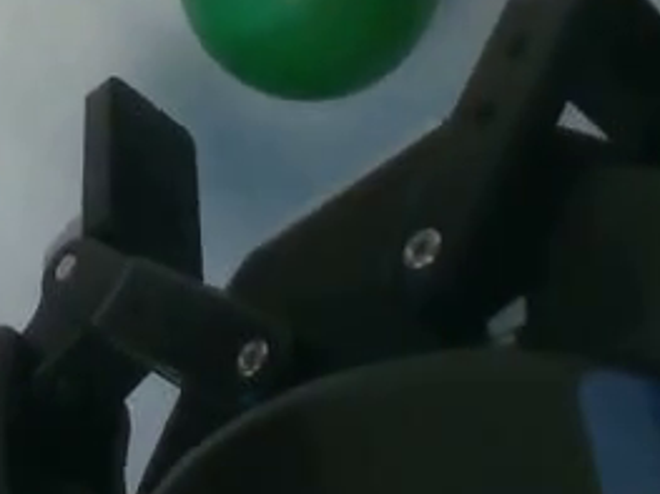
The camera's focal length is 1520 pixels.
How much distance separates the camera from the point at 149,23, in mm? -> 284 millimeters
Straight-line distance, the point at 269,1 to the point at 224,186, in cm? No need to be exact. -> 9 centimeters
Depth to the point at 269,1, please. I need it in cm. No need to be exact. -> 23 centimeters
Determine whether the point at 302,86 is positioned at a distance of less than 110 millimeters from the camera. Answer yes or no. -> no
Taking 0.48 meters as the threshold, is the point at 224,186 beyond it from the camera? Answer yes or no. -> no
